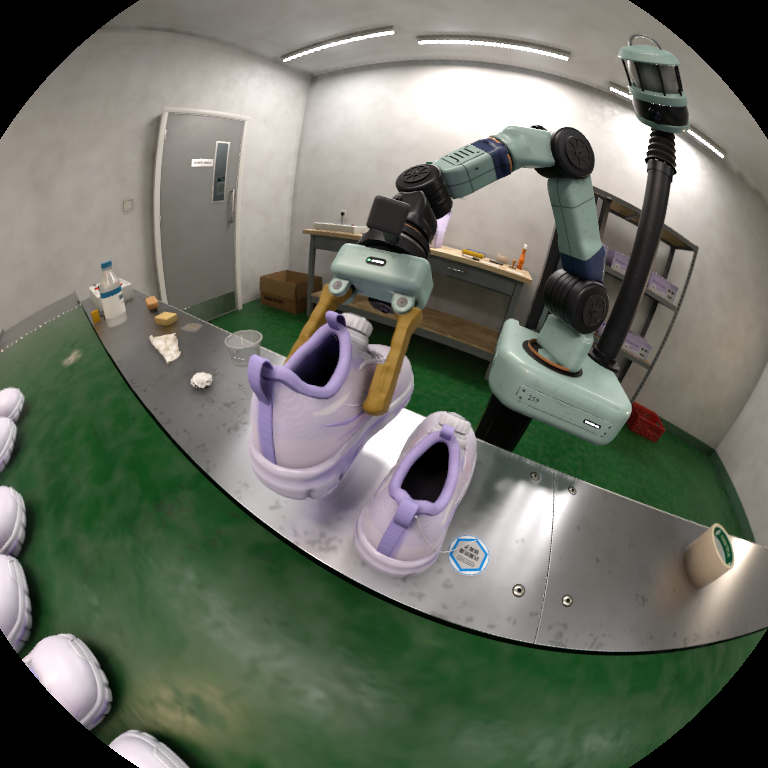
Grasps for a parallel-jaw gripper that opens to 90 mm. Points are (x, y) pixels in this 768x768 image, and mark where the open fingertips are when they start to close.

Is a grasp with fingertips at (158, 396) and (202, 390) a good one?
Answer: No

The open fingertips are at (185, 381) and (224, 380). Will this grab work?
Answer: Yes

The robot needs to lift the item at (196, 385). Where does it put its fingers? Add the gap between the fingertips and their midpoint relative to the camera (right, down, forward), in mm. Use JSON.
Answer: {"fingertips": [[186, 390], [218, 379]], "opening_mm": 57, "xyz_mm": [-291, 1, 375]}

